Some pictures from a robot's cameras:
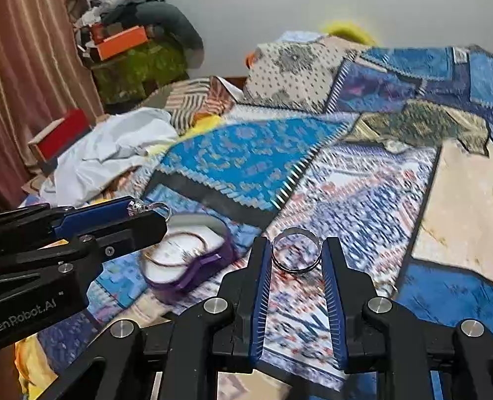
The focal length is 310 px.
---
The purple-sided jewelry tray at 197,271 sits 28.0 cm from the camera.
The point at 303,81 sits 64.7 cm from the camera.
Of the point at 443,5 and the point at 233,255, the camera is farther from the point at 443,5.
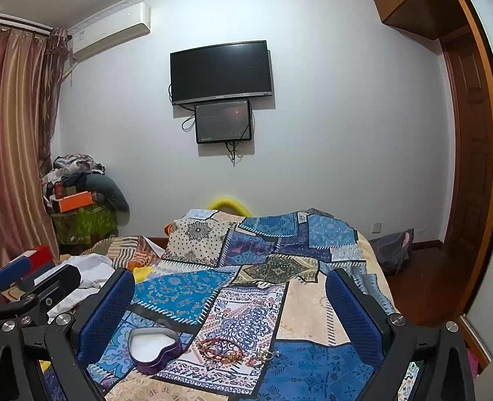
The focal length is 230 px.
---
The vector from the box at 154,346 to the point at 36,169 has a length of 194.5 cm.
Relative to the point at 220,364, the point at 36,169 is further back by 101.8 cm.
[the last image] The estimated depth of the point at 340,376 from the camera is 22.5 cm.
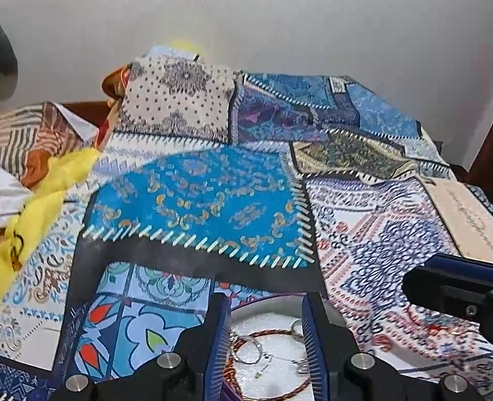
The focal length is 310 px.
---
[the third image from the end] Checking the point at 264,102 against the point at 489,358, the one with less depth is the point at 489,358.
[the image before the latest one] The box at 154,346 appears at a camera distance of 31.8 cm.
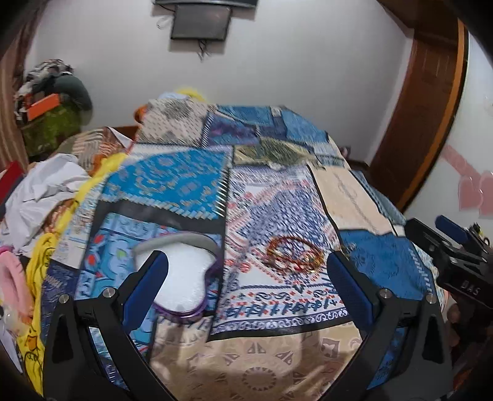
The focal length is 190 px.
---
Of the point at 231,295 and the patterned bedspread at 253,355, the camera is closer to the patterned bedspread at 253,355.
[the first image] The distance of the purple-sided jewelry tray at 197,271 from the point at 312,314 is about 12.0 cm.
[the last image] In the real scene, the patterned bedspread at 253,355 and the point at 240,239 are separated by 15.6 cm, point to point.
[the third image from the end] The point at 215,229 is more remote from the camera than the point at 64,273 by 76.4 cm.
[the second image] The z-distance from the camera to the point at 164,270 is 74.6 cm.
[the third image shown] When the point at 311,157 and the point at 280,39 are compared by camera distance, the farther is the point at 280,39.
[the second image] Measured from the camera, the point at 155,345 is 32.1 cm away.
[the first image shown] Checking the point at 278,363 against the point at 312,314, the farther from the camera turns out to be the point at 312,314.
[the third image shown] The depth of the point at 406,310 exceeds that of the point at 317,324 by 10.5 cm.
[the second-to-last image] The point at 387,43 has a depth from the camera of 138.3 cm.
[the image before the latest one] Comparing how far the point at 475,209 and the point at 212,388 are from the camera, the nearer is the point at 212,388.
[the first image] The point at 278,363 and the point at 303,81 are 61.5 cm apart.
